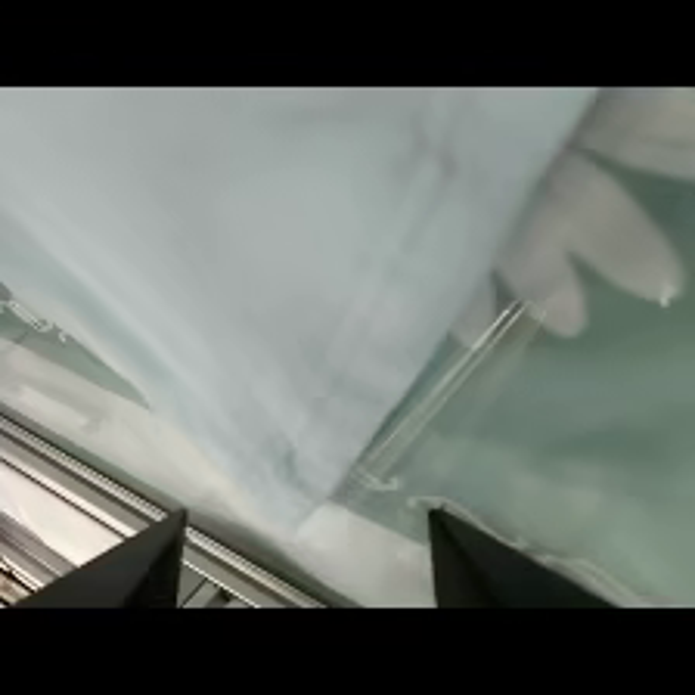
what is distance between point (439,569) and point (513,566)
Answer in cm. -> Roughly 3.5 centimeters.
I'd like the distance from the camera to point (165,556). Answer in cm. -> Roughly 17.1 centimeters.
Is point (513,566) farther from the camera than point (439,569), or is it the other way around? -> Point (439,569).
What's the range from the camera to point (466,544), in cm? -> Roughly 16.7 centimeters.
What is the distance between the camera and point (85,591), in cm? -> Roughly 13.8 centimeters.
